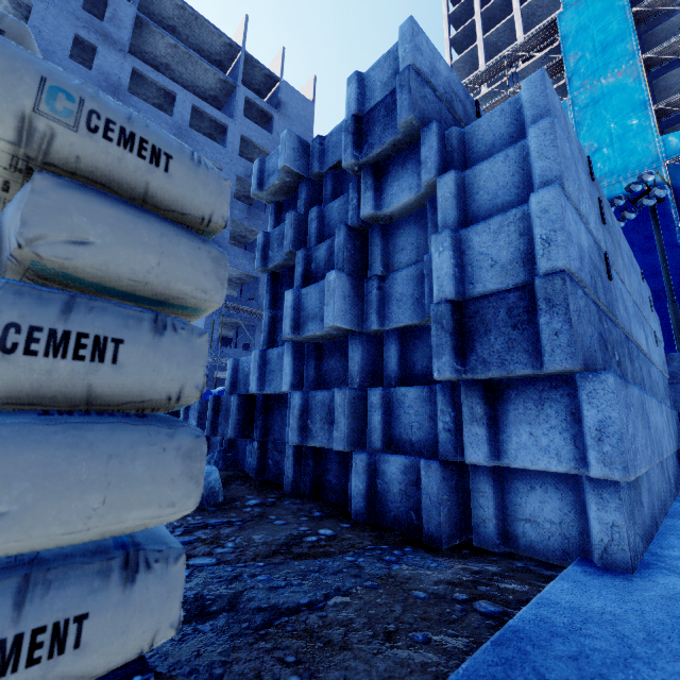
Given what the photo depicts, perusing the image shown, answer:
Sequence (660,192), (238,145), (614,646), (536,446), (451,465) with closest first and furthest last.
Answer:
(614,646) → (536,446) → (451,465) → (660,192) → (238,145)

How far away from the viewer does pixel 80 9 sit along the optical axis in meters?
21.5

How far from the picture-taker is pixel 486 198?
1.73 m

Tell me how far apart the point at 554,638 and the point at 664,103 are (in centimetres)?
3167

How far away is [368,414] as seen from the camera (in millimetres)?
2076

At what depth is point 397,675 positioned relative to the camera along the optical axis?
0.77 metres

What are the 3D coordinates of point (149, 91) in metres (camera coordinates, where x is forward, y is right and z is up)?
(25.58, -14.35, 18.66)

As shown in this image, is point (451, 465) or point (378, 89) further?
point (378, 89)

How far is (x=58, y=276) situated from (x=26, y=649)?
529mm

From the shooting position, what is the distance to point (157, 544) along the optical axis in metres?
0.60

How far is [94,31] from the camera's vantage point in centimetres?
2188

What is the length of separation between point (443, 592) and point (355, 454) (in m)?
0.92

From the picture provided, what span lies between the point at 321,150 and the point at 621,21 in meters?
34.6

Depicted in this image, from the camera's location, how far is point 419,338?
6.92 feet

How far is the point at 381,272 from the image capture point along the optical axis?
7.47ft

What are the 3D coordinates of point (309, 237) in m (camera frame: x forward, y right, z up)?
(2.78, -0.25, 0.84)

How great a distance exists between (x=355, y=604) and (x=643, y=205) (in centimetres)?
2082

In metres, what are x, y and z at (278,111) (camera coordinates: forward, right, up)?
(32.00, -5.75, 21.55)

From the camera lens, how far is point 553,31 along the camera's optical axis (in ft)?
91.6

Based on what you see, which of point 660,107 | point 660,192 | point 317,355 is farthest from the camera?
point 660,107

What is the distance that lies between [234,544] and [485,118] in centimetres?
255

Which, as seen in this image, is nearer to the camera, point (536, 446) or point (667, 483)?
point (536, 446)

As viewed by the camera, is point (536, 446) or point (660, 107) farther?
point (660, 107)
